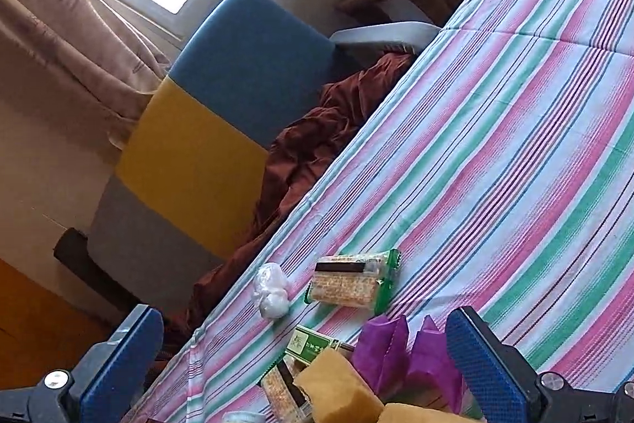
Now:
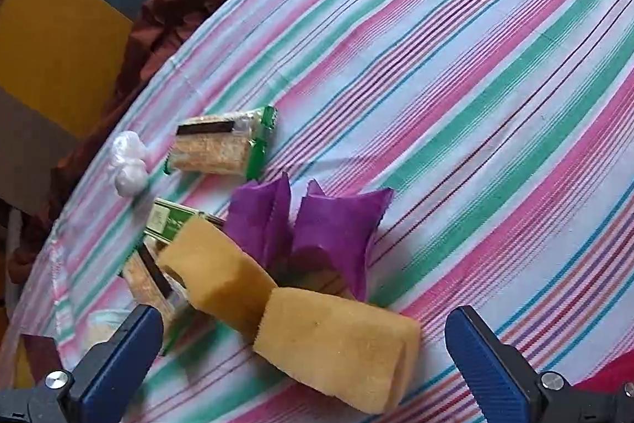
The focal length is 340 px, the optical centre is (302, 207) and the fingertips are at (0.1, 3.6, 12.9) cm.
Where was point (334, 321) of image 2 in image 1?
out of view
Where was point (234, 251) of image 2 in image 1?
[352, 382]
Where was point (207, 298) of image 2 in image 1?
[327, 417]
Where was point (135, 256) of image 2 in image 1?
[274, 370]
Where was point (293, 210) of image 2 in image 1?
[410, 342]
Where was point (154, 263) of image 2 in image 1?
[291, 378]
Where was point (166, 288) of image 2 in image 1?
[300, 398]
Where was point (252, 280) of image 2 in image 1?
[364, 405]
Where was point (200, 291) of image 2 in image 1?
[323, 412]
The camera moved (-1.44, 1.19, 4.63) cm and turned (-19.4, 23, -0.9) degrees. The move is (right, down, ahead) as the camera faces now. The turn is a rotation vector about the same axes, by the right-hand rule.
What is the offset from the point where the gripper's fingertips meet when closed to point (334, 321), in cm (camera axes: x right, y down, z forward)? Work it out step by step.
Match in image 1: out of view, so can't triangulate
Depth by eye ≈ 12.1 cm
Right of the camera ≈ 1.2 cm
Down from the camera ≈ 4.2 cm
From the fingertips = (right, down, depth) - fingertips = (1.2, 4.2, 12.1) - (0.1, 3.6, 12.9) = (1.1, 0.6, -0.8) cm
Between the fingers? yes
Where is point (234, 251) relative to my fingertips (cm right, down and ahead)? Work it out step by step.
Match in image 1: (352, 382)
Lens distortion: too large to triangulate
Depth by eye ≈ 14.8 cm
Right of the camera ≈ -3.1 cm
Down from the camera ≈ 2.0 cm
From the fingertips = (right, down, depth) - fingertips = (-3.1, 2.0, 14.8) - (0.1, 3.6, 12.9) = (-3.2, -1.6, 1.9) cm
Between the fingers? no
